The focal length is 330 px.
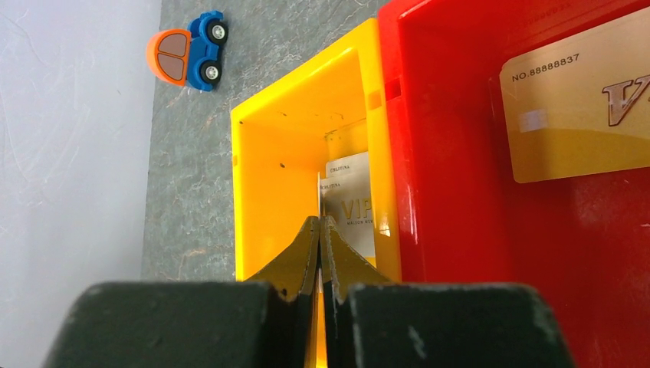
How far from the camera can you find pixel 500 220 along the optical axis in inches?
6.00

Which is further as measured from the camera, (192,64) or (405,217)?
(192,64)

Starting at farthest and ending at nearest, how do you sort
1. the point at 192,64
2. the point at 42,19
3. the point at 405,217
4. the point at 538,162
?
the point at 42,19, the point at 192,64, the point at 538,162, the point at 405,217

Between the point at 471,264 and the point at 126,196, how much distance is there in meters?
0.71

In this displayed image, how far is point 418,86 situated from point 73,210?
712 millimetres

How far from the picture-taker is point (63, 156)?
0.60m

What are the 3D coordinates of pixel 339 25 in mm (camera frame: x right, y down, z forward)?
(13, -125, 257)

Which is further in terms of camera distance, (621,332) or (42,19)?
(42,19)

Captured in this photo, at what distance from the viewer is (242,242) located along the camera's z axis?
19.7cm

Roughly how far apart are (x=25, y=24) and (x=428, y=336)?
777 millimetres

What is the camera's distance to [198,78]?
1.309 feet

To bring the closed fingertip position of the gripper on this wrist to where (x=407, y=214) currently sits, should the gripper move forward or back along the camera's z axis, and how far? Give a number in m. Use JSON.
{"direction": "back", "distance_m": 0.034}

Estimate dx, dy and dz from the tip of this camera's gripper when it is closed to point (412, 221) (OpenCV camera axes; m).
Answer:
(0.032, -0.005, -0.036)

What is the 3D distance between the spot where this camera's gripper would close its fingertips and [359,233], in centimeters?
6.3

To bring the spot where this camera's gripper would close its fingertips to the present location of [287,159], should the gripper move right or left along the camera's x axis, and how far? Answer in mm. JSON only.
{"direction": "left", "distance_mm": 23}

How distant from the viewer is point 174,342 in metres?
0.03

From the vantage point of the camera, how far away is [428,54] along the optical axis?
12.6 centimetres

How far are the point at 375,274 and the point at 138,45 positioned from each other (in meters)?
0.75

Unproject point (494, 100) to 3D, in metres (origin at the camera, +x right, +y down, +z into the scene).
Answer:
(0.082, -0.040, 0.157)

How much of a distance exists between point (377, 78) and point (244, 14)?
312mm

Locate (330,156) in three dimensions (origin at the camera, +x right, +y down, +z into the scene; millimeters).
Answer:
(6, -22, 249)

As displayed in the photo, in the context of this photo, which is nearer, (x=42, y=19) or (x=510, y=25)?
(x=510, y=25)

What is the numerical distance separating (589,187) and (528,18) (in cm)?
7.2

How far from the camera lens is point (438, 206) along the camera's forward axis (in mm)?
120

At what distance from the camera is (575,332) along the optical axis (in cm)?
13.8

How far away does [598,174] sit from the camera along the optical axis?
13.2 cm

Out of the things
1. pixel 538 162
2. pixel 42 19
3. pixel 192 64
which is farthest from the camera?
pixel 42 19
